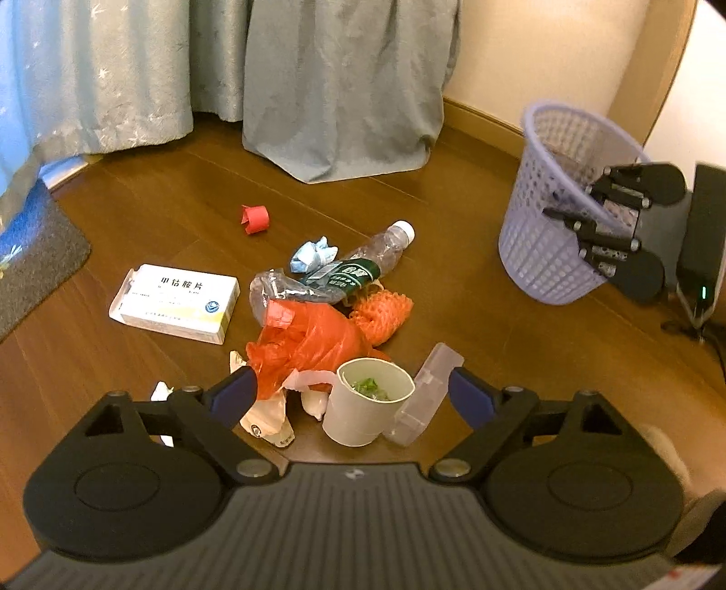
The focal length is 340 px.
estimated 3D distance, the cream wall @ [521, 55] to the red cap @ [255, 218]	29 inches
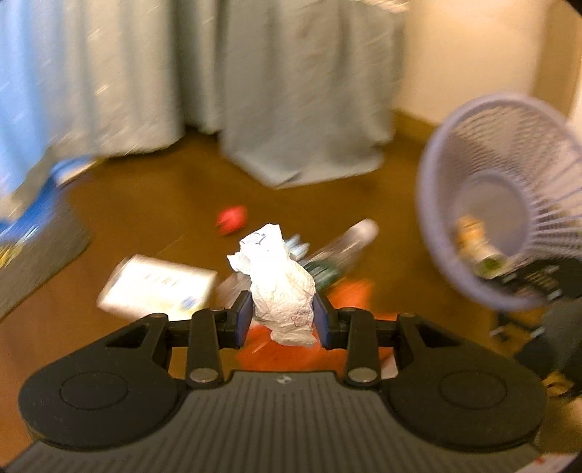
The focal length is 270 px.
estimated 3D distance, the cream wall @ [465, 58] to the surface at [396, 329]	33 inches
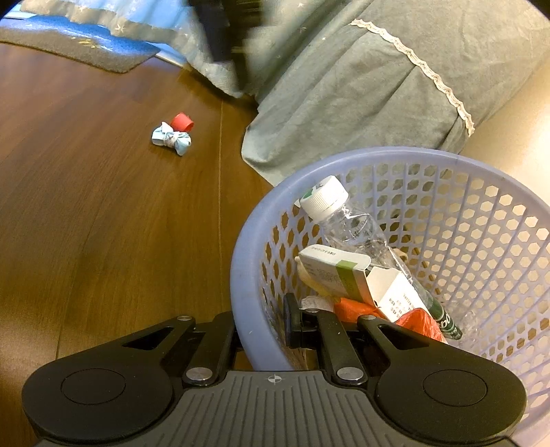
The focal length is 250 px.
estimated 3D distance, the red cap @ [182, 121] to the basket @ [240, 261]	13 inches
